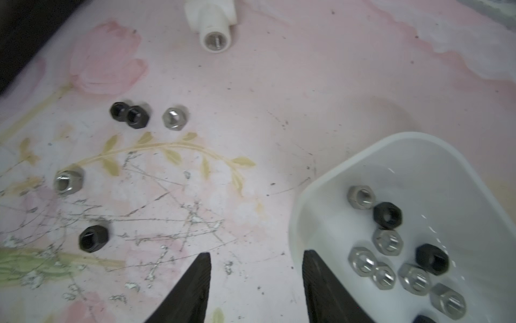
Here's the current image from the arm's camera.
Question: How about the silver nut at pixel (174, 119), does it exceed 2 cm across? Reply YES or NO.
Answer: YES.

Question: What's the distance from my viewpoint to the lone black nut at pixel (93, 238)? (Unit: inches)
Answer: 8.2 in.

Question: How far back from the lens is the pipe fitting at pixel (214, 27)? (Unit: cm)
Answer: 22.8 cm.

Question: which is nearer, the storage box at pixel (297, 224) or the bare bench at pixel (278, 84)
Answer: The storage box.

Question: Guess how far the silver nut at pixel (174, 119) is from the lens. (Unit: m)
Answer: 0.233 m.

